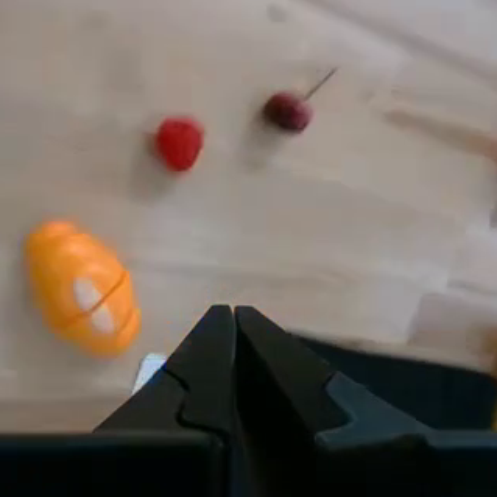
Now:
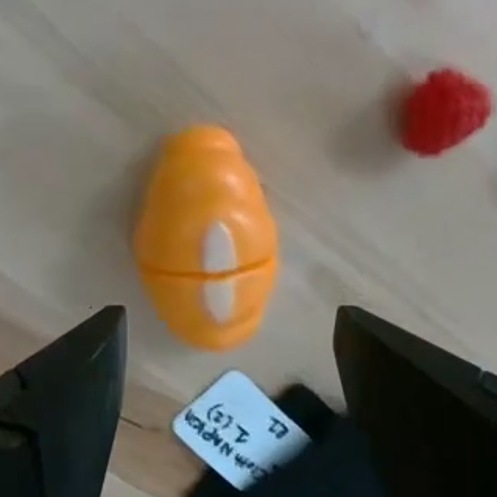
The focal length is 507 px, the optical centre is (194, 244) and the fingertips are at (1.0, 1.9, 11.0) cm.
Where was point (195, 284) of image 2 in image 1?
[87, 319]
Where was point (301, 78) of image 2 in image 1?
[87, 164]
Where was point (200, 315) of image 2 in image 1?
[98, 334]
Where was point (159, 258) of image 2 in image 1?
[58, 315]
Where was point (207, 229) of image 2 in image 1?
[74, 285]
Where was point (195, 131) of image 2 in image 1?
[38, 232]
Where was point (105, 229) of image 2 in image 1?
[17, 314]
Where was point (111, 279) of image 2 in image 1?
[39, 341]
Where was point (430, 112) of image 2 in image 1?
[169, 150]
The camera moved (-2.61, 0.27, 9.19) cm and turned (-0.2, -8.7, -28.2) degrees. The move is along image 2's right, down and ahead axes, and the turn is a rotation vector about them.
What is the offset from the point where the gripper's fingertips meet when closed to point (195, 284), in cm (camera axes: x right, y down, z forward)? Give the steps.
Same point in image 1: (87, 319)
Lens distortion: small
Without the rotation = (87, 319) rotated by (0.2, 8.7, 28.2) degrees = (141, 276)
Shift in x = 141 - 195 = -54 px
Pixels from centre = 141 - 194 = -53 px
Depth = (focal length × move right - pixels from centre × move ahead) / shift = (507 × (-2.61) - (-53) × 9.19) / (-54) = (-1323.27 - (-487.07)) / (-54) = -836.2 / (-54) = 15.5 cm
Right of the camera = (x - centre x) × depth / focal length = (195 - 194) × 15.5 / 507 = 0.0 cm
Down from the camera = (y - centre y) × depth / focal length = (284 - 244) × 15.5 / 507 = 1.2 cm
Offset = (right, down, depth) - fingertips = (0.0, 1.2, 15.5) - (1.0, 1.9, 11.0) = (-1.0, -0.7, 4.5) cm
Between the fingers? no
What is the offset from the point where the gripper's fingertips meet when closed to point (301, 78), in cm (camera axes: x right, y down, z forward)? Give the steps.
Same point in image 1: (87, 164)
Lens distortion: small
Without the rotation = (87, 164) rotated by (0.2, 8.7, 28.2) degrees = (212, 141)
Shift in x = 212 - 301 = -89 px
Pixels from centre = 212 - 194 = 18 px
Depth = (focal length × move right - pixels from centre × move ahead) / shift = (507 × (-2.61) - 18 × 9.19) / (-89) = (-1323.27 - 165.42) / (-89) = -1488.69 / (-89) = 16.7 cm
Right of the camera = (x - centre x) × depth / focal length = (301 - 194) × 16.7 / 507 = 3.5 cm
Down from the camera = (y - centre y) × depth / focal length = (78 - 244) × 16.7 / 507 = -5.5 cm
Offset = (right, down, depth) - fingertips = (3.5, -5.5, 16.7) - (1.0, 1.9, 11.0) = (2.5, -7.4, 5.7) cm
Between the fingers? no
